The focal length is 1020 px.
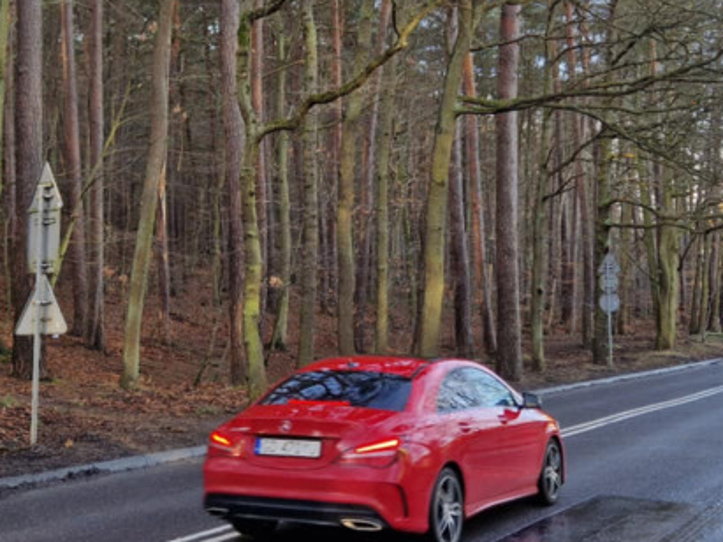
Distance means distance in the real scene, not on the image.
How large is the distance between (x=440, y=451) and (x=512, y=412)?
1.76 m

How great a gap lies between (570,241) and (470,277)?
72.7ft

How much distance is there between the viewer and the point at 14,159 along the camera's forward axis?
68.3 ft

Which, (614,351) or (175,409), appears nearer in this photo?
(175,409)

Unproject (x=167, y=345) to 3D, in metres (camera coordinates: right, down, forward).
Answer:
(-5.51, 2.10, 28.95)

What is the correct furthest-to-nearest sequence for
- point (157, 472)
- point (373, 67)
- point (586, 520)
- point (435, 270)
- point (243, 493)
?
point (435, 270)
point (373, 67)
point (157, 472)
point (586, 520)
point (243, 493)

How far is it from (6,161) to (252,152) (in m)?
15.1

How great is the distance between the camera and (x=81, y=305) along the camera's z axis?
79.3 ft

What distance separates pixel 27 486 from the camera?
35.1 feet

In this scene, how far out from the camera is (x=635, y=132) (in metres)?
19.3

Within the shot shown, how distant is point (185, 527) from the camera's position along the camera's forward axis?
8.69 meters

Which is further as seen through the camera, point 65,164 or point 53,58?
point 53,58

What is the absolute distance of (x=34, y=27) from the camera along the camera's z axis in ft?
56.4

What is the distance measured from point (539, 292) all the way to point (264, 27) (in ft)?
34.8

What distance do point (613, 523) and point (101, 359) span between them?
1624cm

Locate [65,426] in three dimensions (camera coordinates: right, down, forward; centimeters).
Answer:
(-400, 209, 1378)

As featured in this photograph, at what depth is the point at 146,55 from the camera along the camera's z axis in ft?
106

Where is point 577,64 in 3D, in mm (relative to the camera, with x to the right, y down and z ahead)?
(6199, -5964, 29431)

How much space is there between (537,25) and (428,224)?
43.0ft

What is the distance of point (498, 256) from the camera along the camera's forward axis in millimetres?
22546

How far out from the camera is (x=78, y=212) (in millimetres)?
20836

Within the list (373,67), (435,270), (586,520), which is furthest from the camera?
(435,270)
